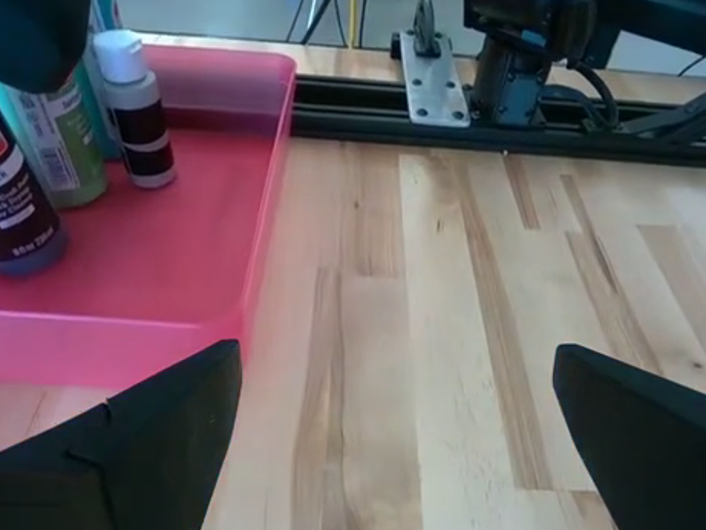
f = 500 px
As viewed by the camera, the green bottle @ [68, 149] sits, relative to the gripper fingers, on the left.
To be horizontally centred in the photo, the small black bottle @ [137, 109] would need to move right.
